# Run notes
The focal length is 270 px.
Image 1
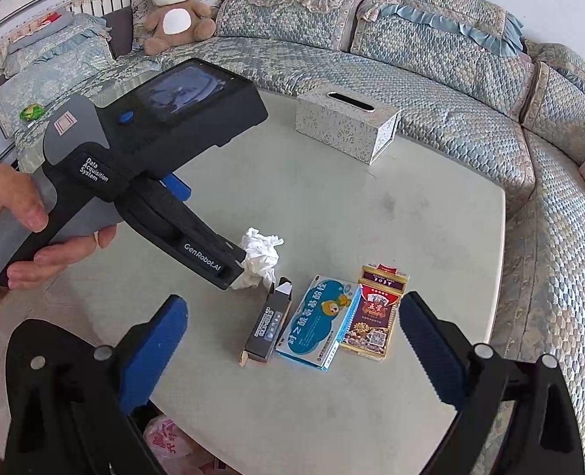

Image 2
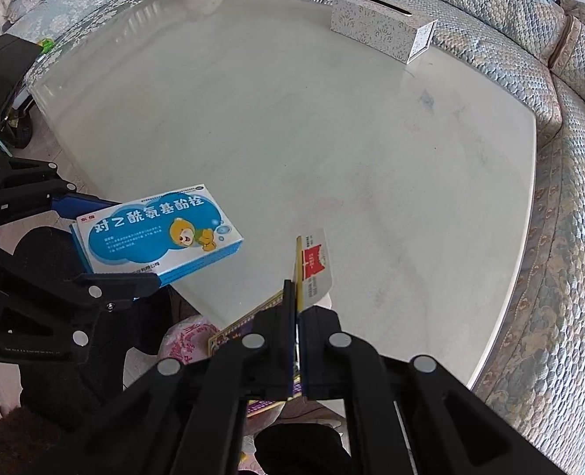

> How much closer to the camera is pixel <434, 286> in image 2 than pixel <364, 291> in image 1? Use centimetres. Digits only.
5.7
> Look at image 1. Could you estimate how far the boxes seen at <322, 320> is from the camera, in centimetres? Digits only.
29.4
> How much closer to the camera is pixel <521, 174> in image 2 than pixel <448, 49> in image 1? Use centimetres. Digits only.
53.3
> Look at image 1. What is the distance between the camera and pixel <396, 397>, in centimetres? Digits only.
26.4
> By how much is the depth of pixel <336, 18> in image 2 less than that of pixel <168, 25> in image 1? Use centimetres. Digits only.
78.3
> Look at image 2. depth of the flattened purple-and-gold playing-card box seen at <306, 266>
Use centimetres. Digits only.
11.7
